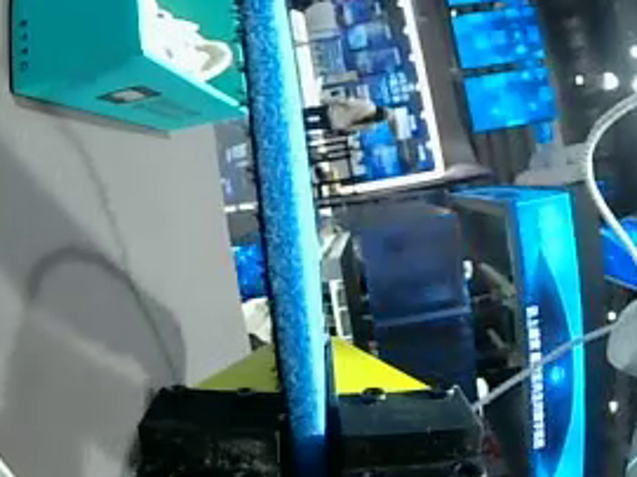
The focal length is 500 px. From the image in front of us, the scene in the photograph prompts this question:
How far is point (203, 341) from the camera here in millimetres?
769

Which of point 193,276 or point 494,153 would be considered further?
point 494,153

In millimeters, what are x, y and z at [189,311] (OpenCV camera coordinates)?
(-194, 113, 730)

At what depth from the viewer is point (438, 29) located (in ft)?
20.22

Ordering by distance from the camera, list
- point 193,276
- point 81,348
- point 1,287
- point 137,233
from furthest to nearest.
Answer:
point 193,276 > point 137,233 > point 81,348 > point 1,287

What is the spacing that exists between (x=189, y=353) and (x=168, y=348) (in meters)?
0.07

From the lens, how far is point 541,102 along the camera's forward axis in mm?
6152

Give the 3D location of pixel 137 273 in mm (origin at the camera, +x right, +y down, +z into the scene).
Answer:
(-222, 48, 586)

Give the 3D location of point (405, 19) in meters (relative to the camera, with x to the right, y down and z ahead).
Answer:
(1.174, -2.924, 6.174)

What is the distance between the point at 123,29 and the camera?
0.35 metres

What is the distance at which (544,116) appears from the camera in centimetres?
618.1

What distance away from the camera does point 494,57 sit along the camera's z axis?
613.6 cm

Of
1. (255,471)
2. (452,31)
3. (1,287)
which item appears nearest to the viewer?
(255,471)

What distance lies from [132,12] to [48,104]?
151 mm

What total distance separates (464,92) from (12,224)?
6.58m

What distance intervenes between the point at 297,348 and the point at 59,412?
0.40 m

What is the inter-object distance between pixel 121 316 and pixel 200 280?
0.895 feet

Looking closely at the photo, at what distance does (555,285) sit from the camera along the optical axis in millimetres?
2483

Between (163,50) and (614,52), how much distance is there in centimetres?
624.0

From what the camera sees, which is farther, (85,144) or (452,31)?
(452,31)

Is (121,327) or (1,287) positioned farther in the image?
(121,327)

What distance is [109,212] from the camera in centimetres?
53.4

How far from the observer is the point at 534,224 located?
8.103 ft
